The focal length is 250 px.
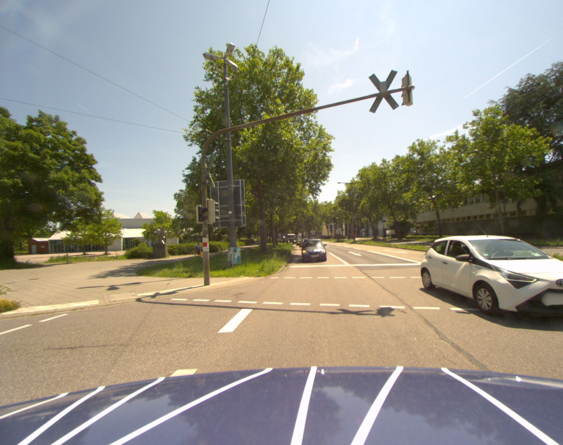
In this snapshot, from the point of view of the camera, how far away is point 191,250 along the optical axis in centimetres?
3109

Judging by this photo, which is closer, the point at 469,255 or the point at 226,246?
the point at 469,255

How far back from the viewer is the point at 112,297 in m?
8.67

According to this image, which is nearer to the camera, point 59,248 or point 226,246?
point 226,246

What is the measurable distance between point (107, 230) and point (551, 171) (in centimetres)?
7087

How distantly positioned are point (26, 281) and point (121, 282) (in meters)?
5.70

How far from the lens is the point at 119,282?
12498 millimetres

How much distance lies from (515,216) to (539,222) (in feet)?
12.0

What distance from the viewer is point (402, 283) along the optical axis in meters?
8.22

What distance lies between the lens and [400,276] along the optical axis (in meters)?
9.57

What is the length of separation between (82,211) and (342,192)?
48.2 m

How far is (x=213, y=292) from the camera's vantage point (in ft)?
28.5

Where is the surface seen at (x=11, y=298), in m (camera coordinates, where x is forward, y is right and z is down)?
(9.51, -8.74, 2.56)

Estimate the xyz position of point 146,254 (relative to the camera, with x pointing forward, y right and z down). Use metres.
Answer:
(27.14, -13.07, 3.31)

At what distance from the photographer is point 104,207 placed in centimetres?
2797

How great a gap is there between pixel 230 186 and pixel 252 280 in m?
5.76

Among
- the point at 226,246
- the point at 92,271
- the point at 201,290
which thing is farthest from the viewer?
the point at 226,246

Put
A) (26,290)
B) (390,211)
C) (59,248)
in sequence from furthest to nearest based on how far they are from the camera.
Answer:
(59,248) → (390,211) → (26,290)

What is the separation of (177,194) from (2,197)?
1001 inches

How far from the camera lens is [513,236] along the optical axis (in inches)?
1228

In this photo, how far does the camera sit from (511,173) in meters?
20.2

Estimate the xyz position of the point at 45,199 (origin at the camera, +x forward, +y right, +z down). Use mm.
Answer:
(21639, -17188, -1560)
